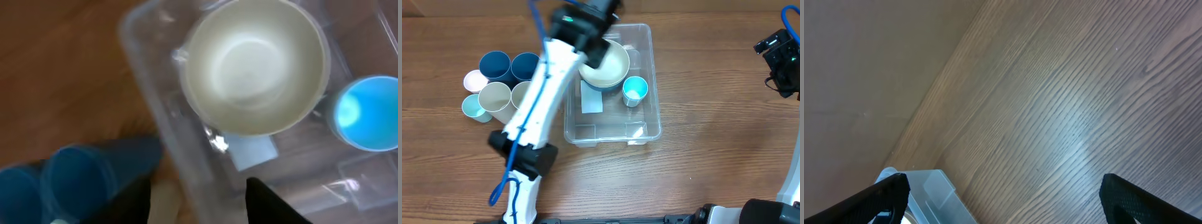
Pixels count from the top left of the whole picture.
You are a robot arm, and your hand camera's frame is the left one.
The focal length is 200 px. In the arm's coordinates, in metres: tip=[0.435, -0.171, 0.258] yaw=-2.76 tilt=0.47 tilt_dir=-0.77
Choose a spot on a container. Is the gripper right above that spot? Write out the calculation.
Container: at (298, 174)
Going straight down, the gripper lands at: (229, 128)
Error right in the image ≈ 0.114 m
Error up in the image ≈ -0.073 m
Image right, in the arm's axes = (cos(yaw), sin(yaw)) = (cos(-2.76), sin(-2.76)) = (-0.928, -0.372)
Image up, in the arm's axes = (-sin(yaw), cos(yaw)) = (0.372, -0.928)
Move = error right × image right + error up × image up = 0.114 × (-0.928, -0.372) + (-0.073) × (0.372, -0.928) = (-0.133, 0.025) m
New position = tip + move = (0.435, -0.171) + (-0.133, 0.025) = (0.302, -0.146) m
Distance to move = √((-0.133)² + 0.025²) = 0.135 m
Lined up (within 0.02 m)? 0.135 ≥ 0.02, so no
